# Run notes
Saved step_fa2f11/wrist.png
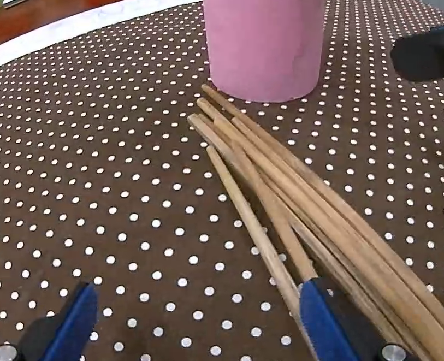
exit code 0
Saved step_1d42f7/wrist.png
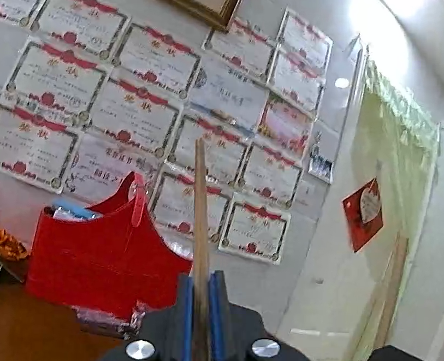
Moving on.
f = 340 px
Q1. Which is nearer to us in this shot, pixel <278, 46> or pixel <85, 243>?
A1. pixel <85, 243>

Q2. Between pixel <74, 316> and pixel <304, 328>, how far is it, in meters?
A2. 1.197 meters

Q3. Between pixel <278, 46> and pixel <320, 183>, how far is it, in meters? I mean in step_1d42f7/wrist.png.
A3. 0.585 meters

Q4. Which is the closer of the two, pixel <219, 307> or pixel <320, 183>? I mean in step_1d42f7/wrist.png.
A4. pixel <219, 307>

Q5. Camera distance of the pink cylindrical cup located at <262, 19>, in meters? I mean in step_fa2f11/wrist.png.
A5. 0.175 meters

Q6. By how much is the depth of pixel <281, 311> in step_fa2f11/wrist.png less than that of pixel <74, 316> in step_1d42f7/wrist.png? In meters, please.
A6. 0.547 meters

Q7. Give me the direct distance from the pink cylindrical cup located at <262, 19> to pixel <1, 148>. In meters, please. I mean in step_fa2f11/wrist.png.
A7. 0.194 meters

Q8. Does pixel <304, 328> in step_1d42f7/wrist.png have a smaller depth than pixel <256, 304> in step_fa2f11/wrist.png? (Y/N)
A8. N

